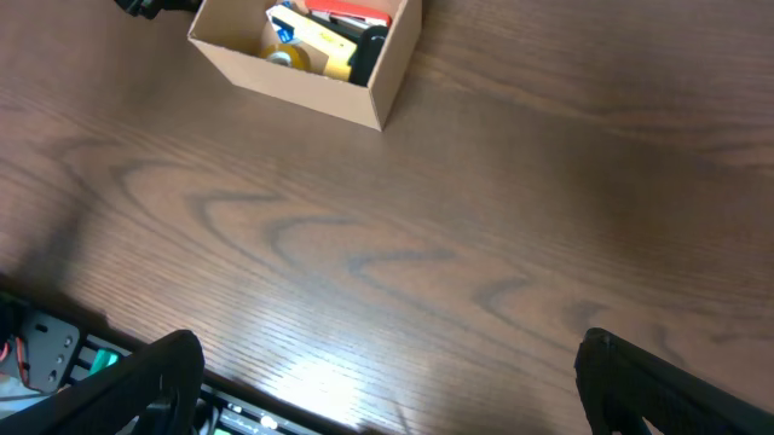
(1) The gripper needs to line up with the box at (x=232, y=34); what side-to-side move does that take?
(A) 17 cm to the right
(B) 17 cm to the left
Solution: (B) 17 cm to the left
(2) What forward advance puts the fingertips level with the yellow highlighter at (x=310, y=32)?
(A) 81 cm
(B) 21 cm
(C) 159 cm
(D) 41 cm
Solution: (D) 41 cm
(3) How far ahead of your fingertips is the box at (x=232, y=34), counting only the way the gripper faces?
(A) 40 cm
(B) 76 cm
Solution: (A) 40 cm
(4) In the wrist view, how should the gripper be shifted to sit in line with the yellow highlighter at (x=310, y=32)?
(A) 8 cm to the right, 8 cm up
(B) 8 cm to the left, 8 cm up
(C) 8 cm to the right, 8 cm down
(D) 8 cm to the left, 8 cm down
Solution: (B) 8 cm to the left, 8 cm up
